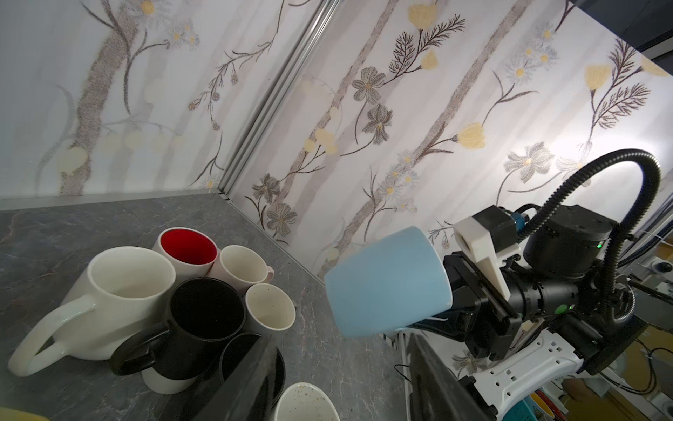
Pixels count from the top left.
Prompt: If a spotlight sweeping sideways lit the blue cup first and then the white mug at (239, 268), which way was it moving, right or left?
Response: Left.

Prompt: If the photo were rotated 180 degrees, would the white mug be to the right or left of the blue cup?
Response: Right.

